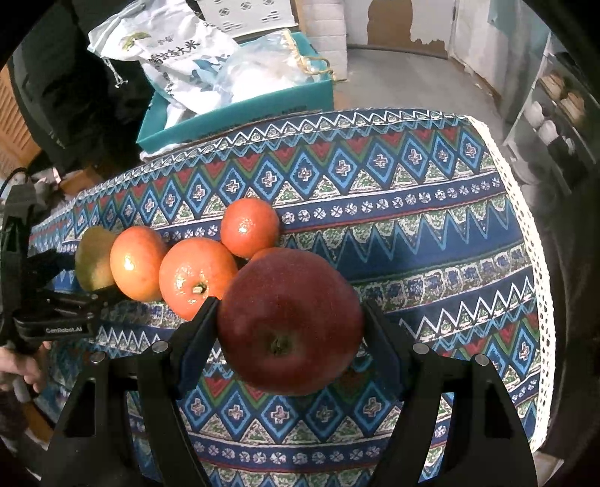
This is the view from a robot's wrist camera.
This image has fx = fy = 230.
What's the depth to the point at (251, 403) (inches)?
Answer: 5.8 in
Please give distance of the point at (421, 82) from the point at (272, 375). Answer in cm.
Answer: 127.3 cm
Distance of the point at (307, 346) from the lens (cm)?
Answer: 7.3 cm
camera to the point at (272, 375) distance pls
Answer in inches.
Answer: 2.9 in
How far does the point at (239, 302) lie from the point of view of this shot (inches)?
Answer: 3.3 in
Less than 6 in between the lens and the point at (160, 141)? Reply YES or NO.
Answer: NO
